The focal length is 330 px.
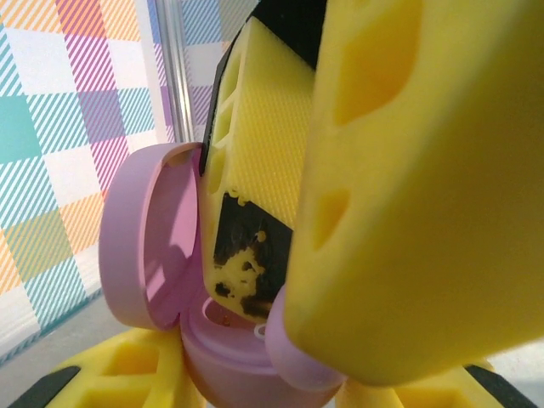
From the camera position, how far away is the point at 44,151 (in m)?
0.512

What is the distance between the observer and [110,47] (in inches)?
24.01

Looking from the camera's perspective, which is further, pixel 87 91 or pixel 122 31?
pixel 122 31

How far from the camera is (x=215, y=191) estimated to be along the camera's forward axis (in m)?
0.074

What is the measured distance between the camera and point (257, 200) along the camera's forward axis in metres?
0.065

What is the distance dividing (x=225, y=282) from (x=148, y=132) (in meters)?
0.724

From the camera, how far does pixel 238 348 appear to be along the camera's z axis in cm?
6.1

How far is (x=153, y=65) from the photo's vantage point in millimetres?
718

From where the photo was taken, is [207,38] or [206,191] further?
[207,38]

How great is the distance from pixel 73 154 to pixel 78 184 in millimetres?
51

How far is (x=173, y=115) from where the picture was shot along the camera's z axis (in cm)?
78.3

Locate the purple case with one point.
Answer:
(144, 255)

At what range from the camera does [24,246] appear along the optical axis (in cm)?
49.4

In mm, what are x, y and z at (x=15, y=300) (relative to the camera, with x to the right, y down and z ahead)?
(-371, 141, 487)

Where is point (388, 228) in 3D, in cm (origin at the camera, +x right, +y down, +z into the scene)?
(0.9, 0.2, 2.5)

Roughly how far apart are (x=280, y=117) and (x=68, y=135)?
59.0cm

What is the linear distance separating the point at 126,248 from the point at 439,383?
5.8 centimetres

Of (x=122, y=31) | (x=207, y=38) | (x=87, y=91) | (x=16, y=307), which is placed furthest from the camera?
(x=207, y=38)
